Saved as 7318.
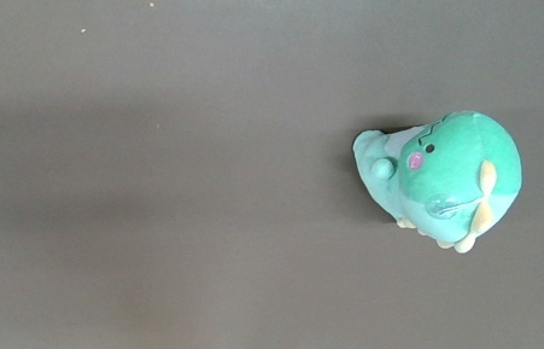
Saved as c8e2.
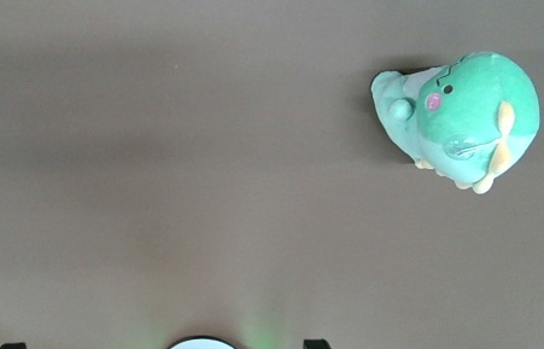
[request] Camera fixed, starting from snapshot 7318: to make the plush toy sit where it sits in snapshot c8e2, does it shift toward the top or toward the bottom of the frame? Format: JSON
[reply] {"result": "toward the top"}
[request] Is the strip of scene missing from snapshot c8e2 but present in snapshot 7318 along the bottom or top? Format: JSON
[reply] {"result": "top"}
